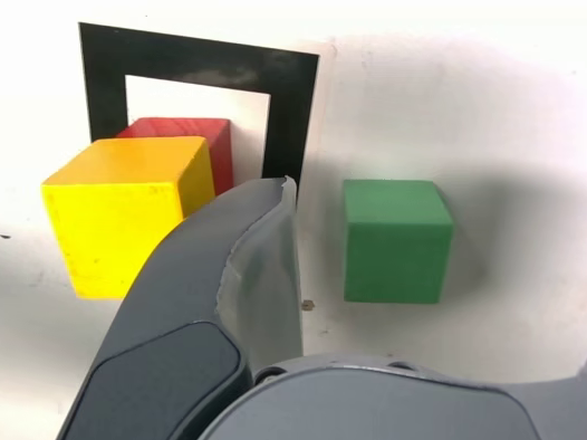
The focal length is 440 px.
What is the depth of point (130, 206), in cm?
12.0
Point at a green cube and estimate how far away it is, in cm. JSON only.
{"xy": [400, 225], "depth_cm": 16.4}
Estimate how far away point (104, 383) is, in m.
0.068
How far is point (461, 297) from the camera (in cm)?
22.7
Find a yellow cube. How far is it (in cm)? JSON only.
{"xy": [115, 200], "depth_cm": 12.0}
